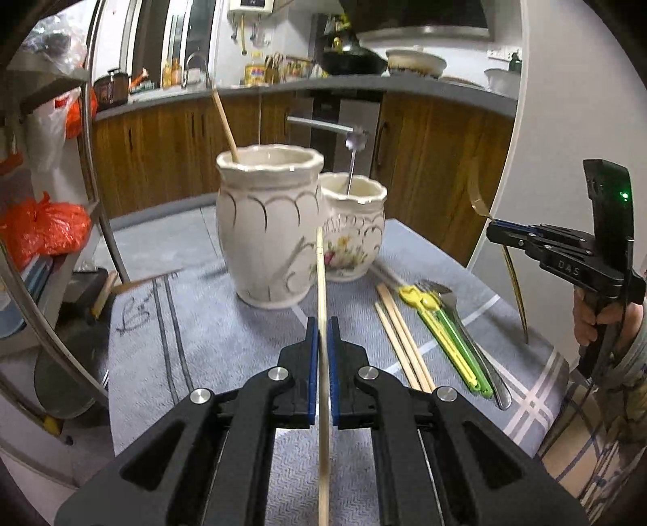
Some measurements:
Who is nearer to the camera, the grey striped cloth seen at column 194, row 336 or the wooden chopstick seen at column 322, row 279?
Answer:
Of the grey striped cloth seen at column 194, row 336 and the wooden chopstick seen at column 322, row 279, the one in front from the camera's view is the wooden chopstick.
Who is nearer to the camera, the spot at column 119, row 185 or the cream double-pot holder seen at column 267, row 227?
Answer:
Of the spot at column 119, row 185 and the cream double-pot holder seen at column 267, row 227, the one in front from the camera's view is the cream double-pot holder seen at column 267, row 227.
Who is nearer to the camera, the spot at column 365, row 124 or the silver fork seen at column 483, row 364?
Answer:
Of the spot at column 365, row 124 and the silver fork seen at column 483, row 364, the one in front from the camera's view is the silver fork seen at column 483, row 364.
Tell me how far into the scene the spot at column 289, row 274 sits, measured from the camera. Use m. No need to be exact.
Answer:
The spot at column 289, row 274 lies at roughly 0.20 m from the camera.
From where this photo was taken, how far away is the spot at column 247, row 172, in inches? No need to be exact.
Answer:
The camera is separated from the spot at column 247, row 172 by 6 in.
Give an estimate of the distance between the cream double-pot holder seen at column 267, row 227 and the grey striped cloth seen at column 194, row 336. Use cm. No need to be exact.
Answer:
A straight line from the cream double-pot holder seen at column 267, row 227 to the grey striped cloth seen at column 194, row 336 would be 12 cm long.
